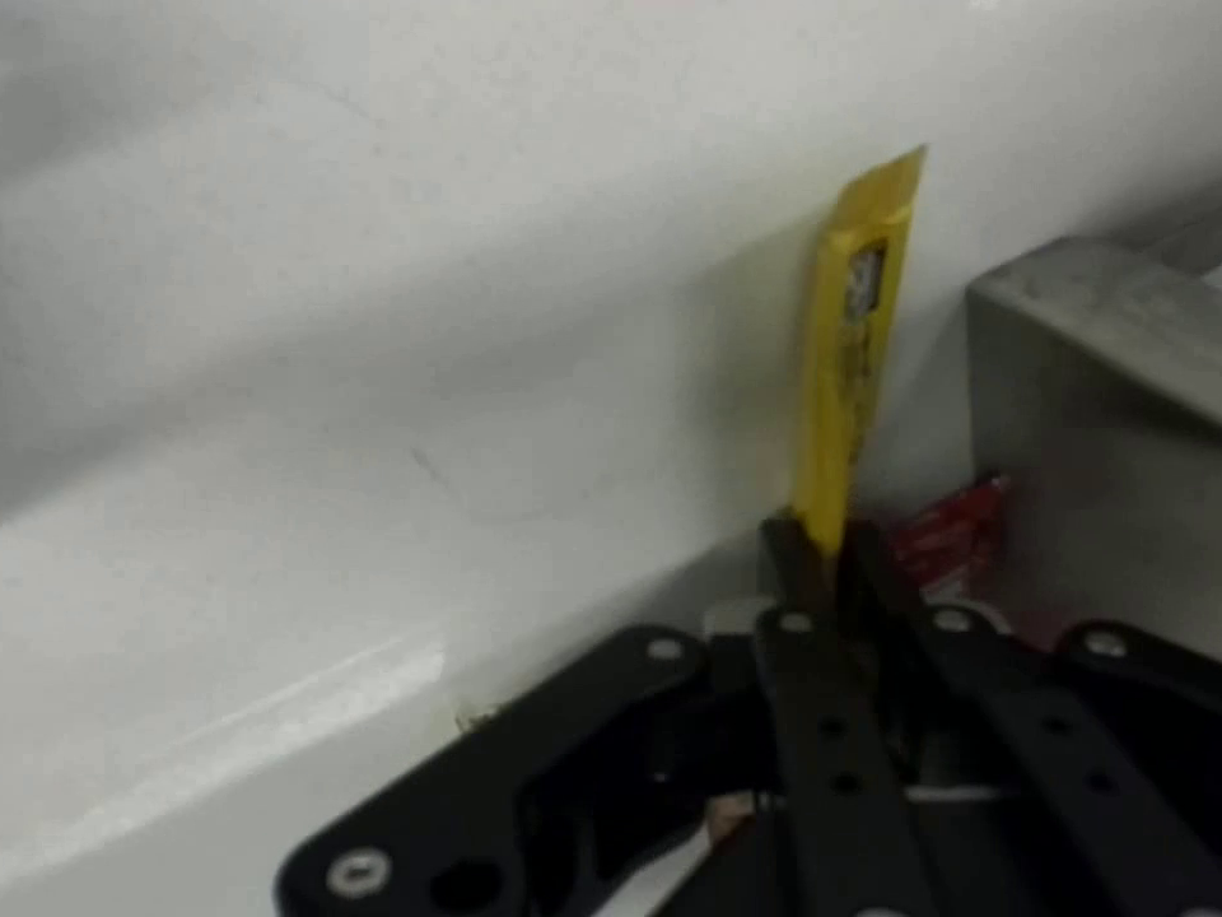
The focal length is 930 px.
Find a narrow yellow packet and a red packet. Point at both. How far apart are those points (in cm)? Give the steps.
Narrow yellow packet: at (850, 344), depth: about 15.0 cm
Red packet: at (951, 529), depth: about 18.9 cm
Offset in the image plane: about 4.3 cm
Depth offset = 18.9 - 15.0 = 3.9 cm
Straight-line distance = sqrt(offset in the image plane^2 + depth offset^2) = sqrt(4.3^2 + 3.9^2) = 5.8 cm
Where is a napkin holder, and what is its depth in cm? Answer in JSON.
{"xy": [1189, 395], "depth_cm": 13.3}
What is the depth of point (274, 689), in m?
0.15
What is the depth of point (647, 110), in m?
0.12
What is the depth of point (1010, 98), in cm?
14.8
